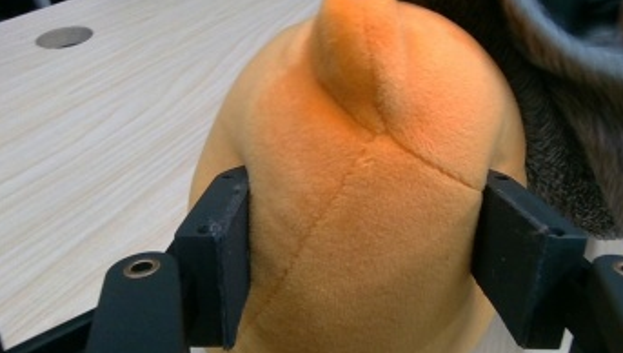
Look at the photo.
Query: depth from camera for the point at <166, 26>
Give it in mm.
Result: That's 402mm.
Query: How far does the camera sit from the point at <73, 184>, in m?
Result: Somewhere near 0.242m.
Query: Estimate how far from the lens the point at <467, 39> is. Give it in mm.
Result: 91mm from the camera.
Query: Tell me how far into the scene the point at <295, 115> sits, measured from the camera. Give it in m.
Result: The point at <295, 115> sits about 0.084m away.
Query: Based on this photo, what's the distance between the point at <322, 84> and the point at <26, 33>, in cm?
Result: That's roughly 43.2cm.
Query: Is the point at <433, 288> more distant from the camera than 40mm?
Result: yes
